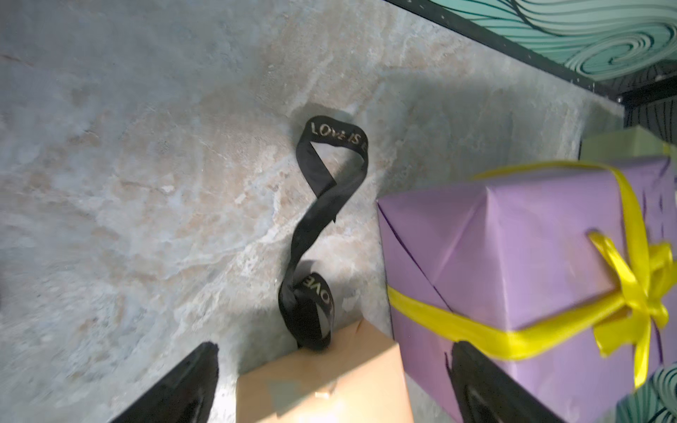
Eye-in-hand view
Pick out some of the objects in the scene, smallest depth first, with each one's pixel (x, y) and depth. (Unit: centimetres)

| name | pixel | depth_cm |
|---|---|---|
| purple gift box | [513, 251] | 14.0 |
| orange box | [360, 377] | 18.3 |
| black ribbon | [306, 306] | 21.6 |

